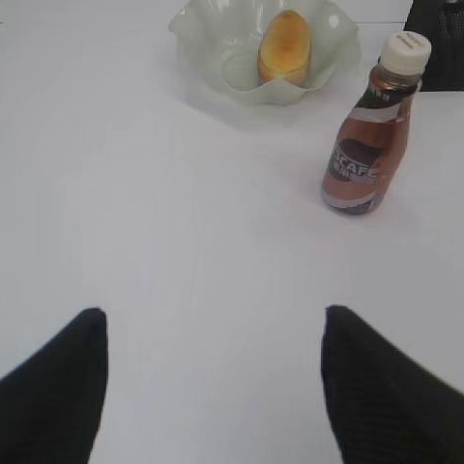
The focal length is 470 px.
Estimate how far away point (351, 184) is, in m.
0.40
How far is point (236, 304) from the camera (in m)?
0.38
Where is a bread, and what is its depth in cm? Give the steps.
Pixel: (284, 55)
Edges: (261, 44), (310, 48)
Size in pixels = sqrt((310 - 261)^2 + (48 - 44)^2) = 49 px
Physical size ≈ 5.2 cm
Depth = focal length * physical size / size in pixels = 470 * 5.2 / 49 = 49.9 cm
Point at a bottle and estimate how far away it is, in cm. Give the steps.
Pixel: (372, 137)
Edges: (347, 213), (408, 31)
Size in pixels = sqrt((408 - 347)^2 + (213 - 31)^2) = 192 px
Physical size ≈ 15.8 cm
Depth = focal length * physical size / size in pixels = 470 * 15.8 / 192 = 38.7 cm
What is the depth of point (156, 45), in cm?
60.2
